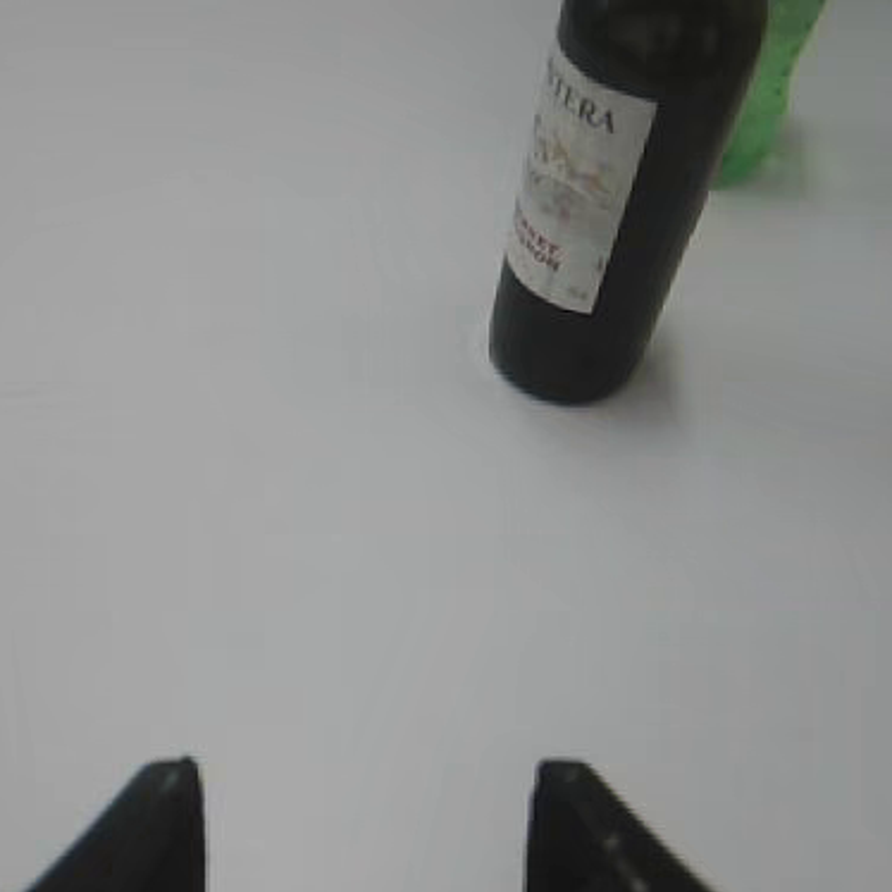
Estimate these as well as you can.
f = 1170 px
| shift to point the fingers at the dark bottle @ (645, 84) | Right 0.082 meters and up 0.071 meters. |
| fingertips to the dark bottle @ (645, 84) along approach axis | 0.256 meters. |
